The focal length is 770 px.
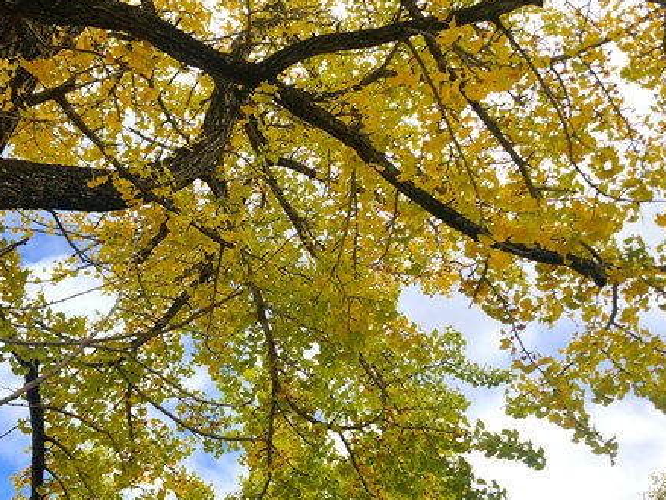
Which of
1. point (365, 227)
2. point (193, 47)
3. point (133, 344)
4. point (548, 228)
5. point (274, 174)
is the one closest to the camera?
point (133, 344)

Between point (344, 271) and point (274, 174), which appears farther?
point (274, 174)

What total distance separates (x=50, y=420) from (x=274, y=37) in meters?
2.95

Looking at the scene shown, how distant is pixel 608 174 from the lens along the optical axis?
96.9 inches

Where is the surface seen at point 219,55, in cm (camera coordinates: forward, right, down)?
(358, -53, -91)

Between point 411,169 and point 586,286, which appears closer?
point 411,169

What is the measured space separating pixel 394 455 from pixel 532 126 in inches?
80.1

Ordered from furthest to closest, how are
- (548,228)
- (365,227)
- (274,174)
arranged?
(274,174) > (365,227) > (548,228)

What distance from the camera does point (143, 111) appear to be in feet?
17.0

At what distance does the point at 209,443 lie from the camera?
477 cm

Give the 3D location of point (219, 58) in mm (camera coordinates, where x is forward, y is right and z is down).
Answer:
(3582, -529, -892)

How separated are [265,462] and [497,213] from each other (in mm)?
2426

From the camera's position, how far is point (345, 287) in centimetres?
397

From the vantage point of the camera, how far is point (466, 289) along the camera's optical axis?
3.71 m

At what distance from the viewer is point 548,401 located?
399 cm

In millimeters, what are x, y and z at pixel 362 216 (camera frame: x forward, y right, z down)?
(4595, 174, -199)

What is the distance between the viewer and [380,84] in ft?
14.7

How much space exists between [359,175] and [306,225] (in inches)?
39.7

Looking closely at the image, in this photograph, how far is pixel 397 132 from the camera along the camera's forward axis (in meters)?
5.08

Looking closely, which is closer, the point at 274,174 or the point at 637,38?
the point at 637,38

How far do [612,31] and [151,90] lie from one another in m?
2.77

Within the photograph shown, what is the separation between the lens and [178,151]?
439 centimetres

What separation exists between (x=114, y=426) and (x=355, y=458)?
1.58 meters
